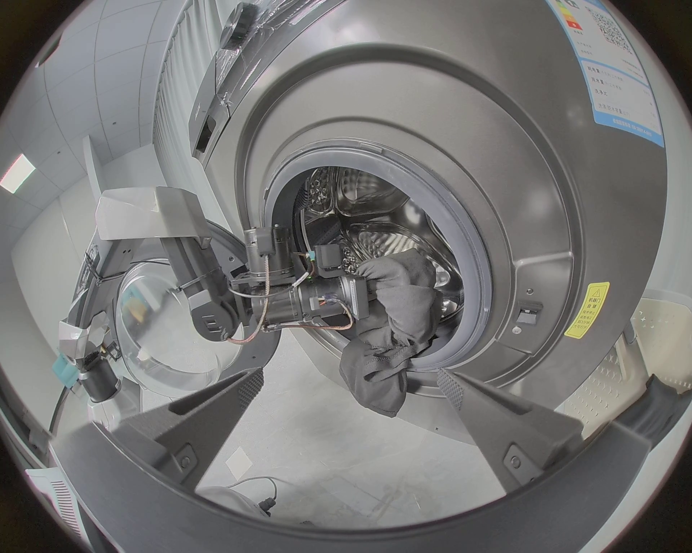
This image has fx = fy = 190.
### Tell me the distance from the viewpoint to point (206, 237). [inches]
about 7.5 inches

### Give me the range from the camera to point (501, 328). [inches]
about 5.3 inches

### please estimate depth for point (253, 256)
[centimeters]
about 19.4 centimeters

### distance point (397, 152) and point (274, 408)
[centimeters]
about 78.3 centimeters

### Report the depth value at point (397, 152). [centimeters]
about 11.2 centimeters

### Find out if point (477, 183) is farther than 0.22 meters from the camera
no

